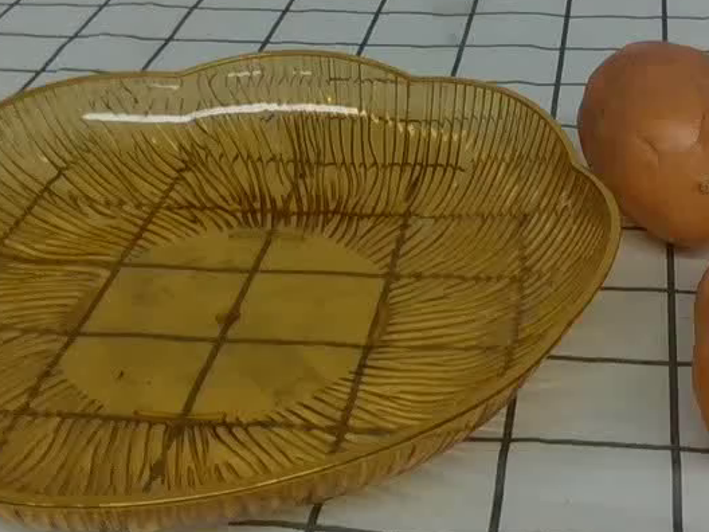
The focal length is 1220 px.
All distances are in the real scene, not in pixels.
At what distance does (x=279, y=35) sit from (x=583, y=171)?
25.4 cm

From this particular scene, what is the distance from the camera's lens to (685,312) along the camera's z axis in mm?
394

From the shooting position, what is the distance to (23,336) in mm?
408

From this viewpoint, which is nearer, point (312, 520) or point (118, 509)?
point (118, 509)

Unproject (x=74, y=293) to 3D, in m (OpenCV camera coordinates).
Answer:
(-0.095, 0.010, 0.429)

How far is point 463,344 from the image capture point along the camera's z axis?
38.5 cm

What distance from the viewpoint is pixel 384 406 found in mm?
363

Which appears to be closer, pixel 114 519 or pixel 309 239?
pixel 114 519

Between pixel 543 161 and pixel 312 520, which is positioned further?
pixel 543 161

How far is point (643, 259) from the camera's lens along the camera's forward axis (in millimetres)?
424

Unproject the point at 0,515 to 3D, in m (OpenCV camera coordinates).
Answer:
(-0.087, 0.062, 0.310)

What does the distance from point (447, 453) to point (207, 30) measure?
0.344 meters

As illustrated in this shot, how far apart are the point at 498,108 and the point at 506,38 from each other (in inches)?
6.16

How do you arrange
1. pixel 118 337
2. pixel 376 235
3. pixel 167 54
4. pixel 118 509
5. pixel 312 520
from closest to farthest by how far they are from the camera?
pixel 118 509
pixel 312 520
pixel 118 337
pixel 376 235
pixel 167 54

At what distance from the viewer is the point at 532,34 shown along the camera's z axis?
0.599 metres

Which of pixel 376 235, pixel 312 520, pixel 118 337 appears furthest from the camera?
pixel 376 235

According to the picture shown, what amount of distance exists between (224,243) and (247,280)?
27mm

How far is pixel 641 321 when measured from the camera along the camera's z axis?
392 mm

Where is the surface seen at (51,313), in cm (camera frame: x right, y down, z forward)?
(-10.0, 1.6, 41.8)

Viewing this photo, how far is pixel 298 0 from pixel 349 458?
1.332 feet

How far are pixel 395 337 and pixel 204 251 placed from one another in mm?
89

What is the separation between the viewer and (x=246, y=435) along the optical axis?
358 millimetres

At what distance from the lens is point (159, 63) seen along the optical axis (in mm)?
596
